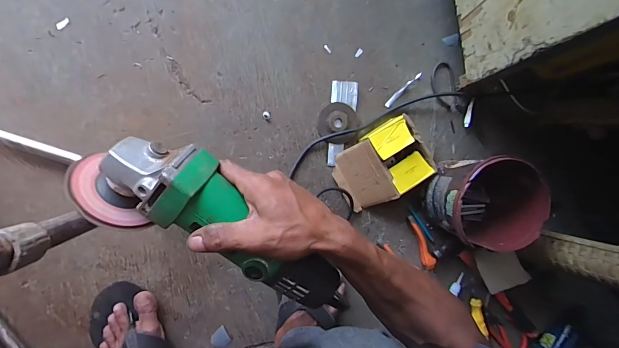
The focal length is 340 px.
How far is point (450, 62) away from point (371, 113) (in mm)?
183

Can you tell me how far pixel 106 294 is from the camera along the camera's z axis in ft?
1.86

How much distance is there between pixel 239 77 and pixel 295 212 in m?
0.37

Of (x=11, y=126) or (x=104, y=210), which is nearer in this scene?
(x=104, y=210)

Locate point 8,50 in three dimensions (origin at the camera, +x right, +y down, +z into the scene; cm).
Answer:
(-48.7, -20.0, 54.8)

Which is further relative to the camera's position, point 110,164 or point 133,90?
point 133,90

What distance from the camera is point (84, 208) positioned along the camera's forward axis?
1.006 ft

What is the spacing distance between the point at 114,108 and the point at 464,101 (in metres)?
0.63

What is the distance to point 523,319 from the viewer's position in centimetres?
67.0

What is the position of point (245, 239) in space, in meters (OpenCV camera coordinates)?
(-0.055, 0.057, 0.292)

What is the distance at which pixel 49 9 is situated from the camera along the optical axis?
0.55 m

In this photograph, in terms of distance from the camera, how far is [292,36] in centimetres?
59.7

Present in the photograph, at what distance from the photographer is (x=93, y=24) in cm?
56.2

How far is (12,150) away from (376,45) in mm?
627

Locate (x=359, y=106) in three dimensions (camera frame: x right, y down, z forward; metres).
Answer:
(0.092, -0.124, 0.616)

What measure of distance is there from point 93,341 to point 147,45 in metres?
0.50

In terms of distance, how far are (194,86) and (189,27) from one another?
10.2 cm

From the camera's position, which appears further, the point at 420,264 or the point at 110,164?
the point at 420,264

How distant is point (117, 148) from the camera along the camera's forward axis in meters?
0.31

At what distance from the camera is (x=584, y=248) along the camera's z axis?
518mm

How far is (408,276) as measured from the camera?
1.124ft
